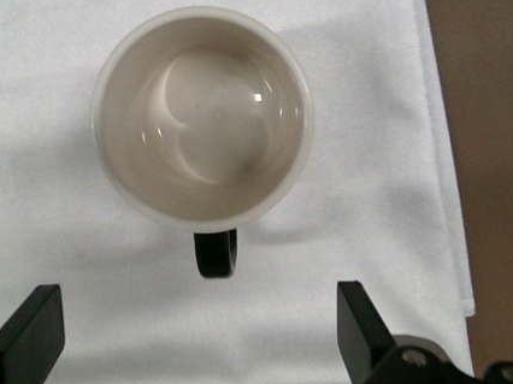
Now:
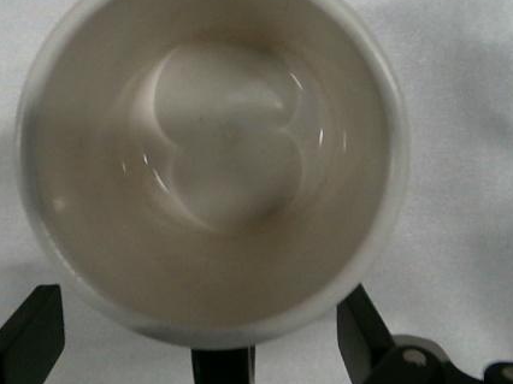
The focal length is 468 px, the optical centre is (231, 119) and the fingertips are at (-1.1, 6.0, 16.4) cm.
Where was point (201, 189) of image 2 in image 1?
[199, 154]
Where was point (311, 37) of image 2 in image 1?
[268, 49]
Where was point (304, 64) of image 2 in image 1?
[267, 65]
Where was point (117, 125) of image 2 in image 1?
[140, 111]
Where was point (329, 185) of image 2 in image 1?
[284, 148]
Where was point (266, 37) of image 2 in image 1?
[241, 48]
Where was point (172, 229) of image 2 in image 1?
[181, 182]
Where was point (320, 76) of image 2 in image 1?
[278, 74]
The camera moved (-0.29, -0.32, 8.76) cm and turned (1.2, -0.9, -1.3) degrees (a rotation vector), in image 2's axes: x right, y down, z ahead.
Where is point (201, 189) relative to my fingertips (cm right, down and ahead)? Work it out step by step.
Same point in image 1: (199, 154)
Lens distortion: small
With the camera's turn undone = (199, 154) rotated by (-1.2, 0.9, 1.3) degrees = (205, 163)
Disparity in y = 163 - 189 = -26 px
Pixels from centre = 163 - 119 = 44 px
Depth = (focal length · move down - pixels from centre · move ahead) / disparity = (468 · (-0.32) - 44 · 8.76) / (-26) = (-149.76 - 385.44) / (-26) = -535.2 / (-26) = 20.6 cm
Right of the camera = (x - centre x) · depth / focal length = (201 - 231) · 20.6 / 468 = -1.3 cm
Down from the camera = (y - centre y) · depth / focal length = (189 - 119) · 20.6 / 468 = 3.1 cm
From the fingertips = (right, down, depth) - fingertips = (-1.3, 3.1, 20.6) - (-1.1, 6.0, 16.4) = (-0.2, -2.9, 4.2) cm
Between the fingers? no
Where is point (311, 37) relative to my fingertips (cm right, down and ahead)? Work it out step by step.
Same point in image 1: (268, 49)
Lens distortion: small
With the camera's turn undone = (268, 49) rotated by (-1.2, 0.9, 1.3) degrees = (277, 60)
Disparity in x = 277 - 311 = -34 px
Pixels from centre = 277 - 231 = 46 px
Depth = (focal length · move right - pixels from centre · move ahead) / disparity = (468 · (-0.29) - 46 · 8.76) / (-34) = (-135.72 - 402.96) / (-34) = -538.68 / (-34) = 15.8 cm
Right of the camera = (x - centre x) · depth / focal length = (311 - 231) · 15.8 / 468 = 2.7 cm
Down from the camera = (y - centre y) · depth / focal length = (37 - 119) · 15.8 / 468 = -2.8 cm
From the fingertips = (right, down, depth) - fingertips = (2.7, -2.8, 15.8) - (-1.1, 6.0, 16.4) = (3.8, -8.8, -0.6) cm
Between the fingers? no
